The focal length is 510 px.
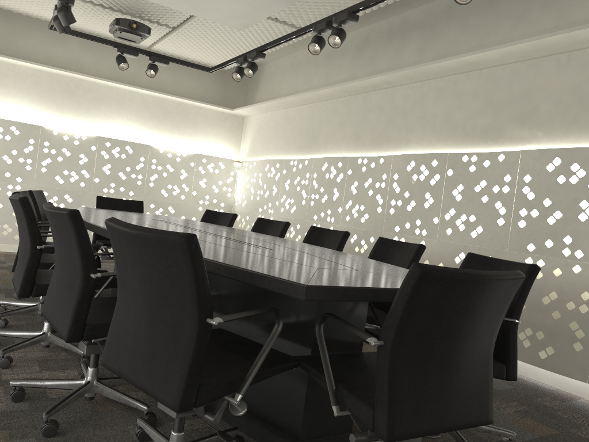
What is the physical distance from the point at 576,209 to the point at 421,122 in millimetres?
1516

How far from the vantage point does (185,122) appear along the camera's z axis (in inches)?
256

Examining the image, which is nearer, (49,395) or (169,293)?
(169,293)

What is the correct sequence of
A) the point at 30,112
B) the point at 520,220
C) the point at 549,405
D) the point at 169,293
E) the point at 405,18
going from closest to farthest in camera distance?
the point at 169,293 < the point at 549,405 < the point at 520,220 < the point at 405,18 < the point at 30,112

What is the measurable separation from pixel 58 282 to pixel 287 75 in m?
4.71

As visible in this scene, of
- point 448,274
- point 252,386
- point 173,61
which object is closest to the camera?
point 448,274

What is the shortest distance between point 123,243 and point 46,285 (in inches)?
44.0

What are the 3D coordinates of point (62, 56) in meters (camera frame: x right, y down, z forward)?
(-2.60, -1.84, 5.71)

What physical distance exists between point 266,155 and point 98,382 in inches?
181

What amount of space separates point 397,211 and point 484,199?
2.60 feet

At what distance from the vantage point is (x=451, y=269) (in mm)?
1244

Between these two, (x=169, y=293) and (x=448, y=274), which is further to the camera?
(x=169, y=293)

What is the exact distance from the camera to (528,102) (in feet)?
10.9

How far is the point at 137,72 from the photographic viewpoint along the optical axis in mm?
6151

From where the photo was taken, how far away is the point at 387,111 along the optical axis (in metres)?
4.49

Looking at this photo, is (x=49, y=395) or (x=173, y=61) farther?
(x=173, y=61)

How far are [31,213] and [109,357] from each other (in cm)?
105

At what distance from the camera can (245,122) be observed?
6886mm

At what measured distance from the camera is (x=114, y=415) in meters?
1.90

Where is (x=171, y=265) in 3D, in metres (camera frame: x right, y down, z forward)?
(-0.31, 0.11, 1.28)

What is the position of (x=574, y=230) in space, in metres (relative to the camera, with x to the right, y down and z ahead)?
(1.61, 0.05, 2.94)

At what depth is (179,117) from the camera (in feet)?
21.2

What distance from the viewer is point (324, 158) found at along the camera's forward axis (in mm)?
5078
